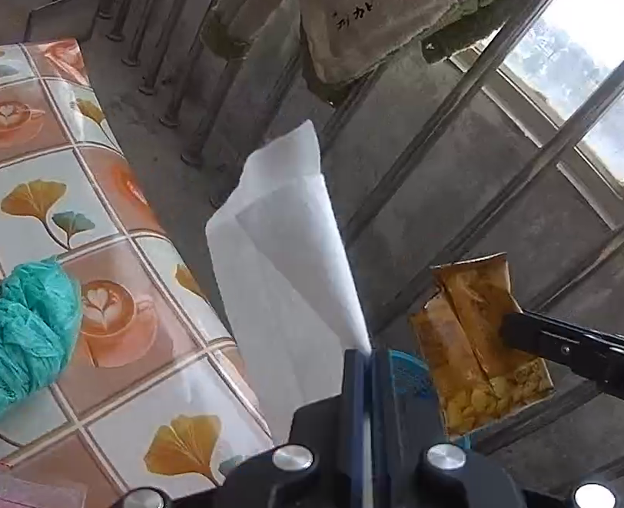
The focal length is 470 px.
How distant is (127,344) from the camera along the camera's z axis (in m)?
0.277

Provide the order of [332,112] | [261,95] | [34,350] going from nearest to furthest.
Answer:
[34,350] < [332,112] < [261,95]

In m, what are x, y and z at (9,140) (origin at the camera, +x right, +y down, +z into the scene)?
(-0.250, -0.091, 0.322)

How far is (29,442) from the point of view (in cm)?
21.1

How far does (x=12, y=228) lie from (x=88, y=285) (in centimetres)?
7.3

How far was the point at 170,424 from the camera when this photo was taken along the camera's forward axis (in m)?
0.257

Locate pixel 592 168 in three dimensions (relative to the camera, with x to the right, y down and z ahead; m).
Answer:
(0.467, -0.144, 0.683)

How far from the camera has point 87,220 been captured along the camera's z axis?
1.040 feet

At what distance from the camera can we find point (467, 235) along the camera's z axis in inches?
27.88

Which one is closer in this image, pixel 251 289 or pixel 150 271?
pixel 251 289

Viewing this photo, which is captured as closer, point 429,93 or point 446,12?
point 446,12

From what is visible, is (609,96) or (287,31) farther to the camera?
(287,31)

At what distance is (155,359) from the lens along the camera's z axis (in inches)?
11.02

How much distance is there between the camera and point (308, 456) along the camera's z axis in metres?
0.077

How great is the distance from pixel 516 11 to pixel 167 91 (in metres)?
1.001

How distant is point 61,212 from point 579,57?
2.566ft

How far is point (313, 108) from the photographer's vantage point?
34.71 inches

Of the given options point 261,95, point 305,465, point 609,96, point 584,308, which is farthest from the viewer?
point 261,95

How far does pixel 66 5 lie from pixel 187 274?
1.179m

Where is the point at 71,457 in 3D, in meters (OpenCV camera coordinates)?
(-0.134, 0.110, 0.217)

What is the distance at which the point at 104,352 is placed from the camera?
0.266 meters

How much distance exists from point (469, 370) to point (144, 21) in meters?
1.390
